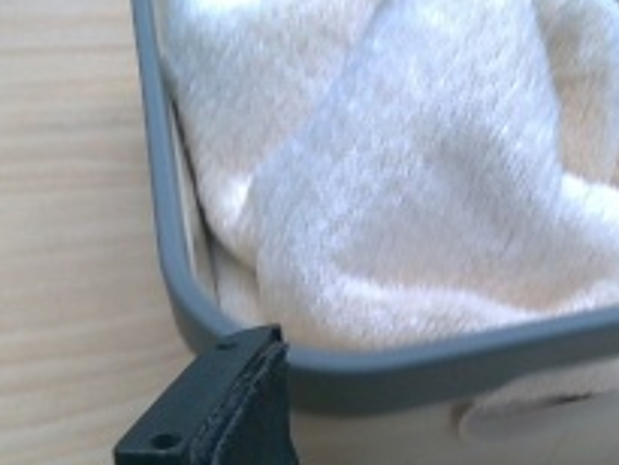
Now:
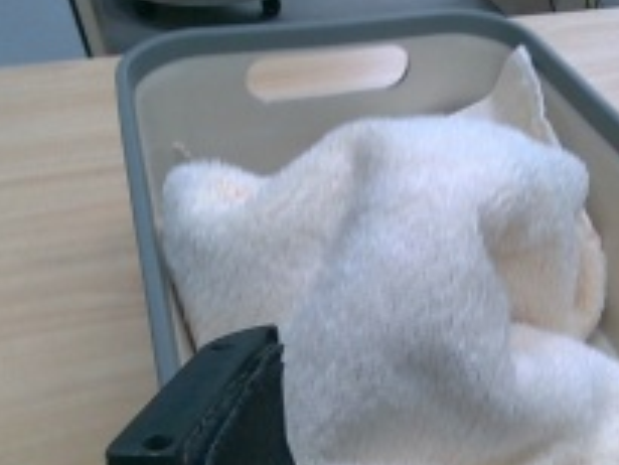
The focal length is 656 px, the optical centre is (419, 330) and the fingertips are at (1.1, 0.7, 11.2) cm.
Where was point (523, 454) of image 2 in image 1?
[563, 286]
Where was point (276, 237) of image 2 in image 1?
[293, 35]
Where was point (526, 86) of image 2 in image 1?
out of view
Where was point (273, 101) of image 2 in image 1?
out of view
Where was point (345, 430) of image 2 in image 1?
[363, 231]
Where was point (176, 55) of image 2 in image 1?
out of view
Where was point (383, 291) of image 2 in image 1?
[417, 66]
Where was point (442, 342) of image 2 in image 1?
[482, 125]
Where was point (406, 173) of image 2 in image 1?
out of view
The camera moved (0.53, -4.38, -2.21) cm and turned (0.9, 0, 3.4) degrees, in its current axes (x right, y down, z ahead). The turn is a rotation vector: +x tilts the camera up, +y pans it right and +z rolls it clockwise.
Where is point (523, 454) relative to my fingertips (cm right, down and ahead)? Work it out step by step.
In image 1: (563, 286)
Lens distortion: small
Corrected for the turn = (563, 286) rotated by (-0.9, 0, -3.4) degrees = (560, 288)
Disparity in y = 288 − 454 = -166 px
Pixels from centre = 288 − 330 = -42 px
Depth = (focal length × move down − pixels from centre × move ahead) ÷ disparity = (656 × (-4.38) − (-42) × (-2.21)) ÷ (-166) = (-2873.28 − 92.82) ÷ (-166) = -2966.1 ÷ (-166) = 17.9 cm
Right of the camera = (x − centre x) × depth ÷ focal length = (523 − 419) × 17.9 ÷ 656 = 2.8 cm
Down from the camera = (y − centre y) × depth ÷ focal length = (454 − 330) × 17.9 ÷ 656 = 3.4 cm
Offset = (right, down, depth) − fingertips = (2.8, 3.4, 17.9) − (1.1, 0.7, 11.2) = (1.7, 2.7, 6.7) cm
If I closed now, would that point be between the fingertips? no
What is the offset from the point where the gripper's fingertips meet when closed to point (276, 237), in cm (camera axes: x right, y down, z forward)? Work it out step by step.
In image 1: (293, 35)
Lens distortion: small
Corrected for the turn = (293, 35) rotated by (-0.9, 0, -3.4) degrees = (277, 55)
Disparity in y = 55 − 237 = -182 px
Pixels from centre = 55 − 330 = -275 px
Depth = (focal length × move down − pixels from centre × move ahead) ÷ disparity = (656 × (-4.38) − (-275) × (-2.21)) ÷ (-182) = (-2873.28 − 607.75) ÷ (-182) = -3481.03 ÷ (-182) = 19.1 cm
Right of the camera = (x − centre x) × depth ÷ focal length = (276 − 419) × 19.1 ÷ 656 = -4.2 cm
Down from the camera = (y − centre y) × depth ÷ focal length = (237 − 330) × 19.1 ÷ 656 = -2.7 cm
Offset = (right, down, depth) − fingertips = (-4.2, -2.7, 19.1) − (1.1, 0.7, 11.2) = (-5.3, -3.4, 7.9) cm
If I closed now, would that point be between the fingertips? no
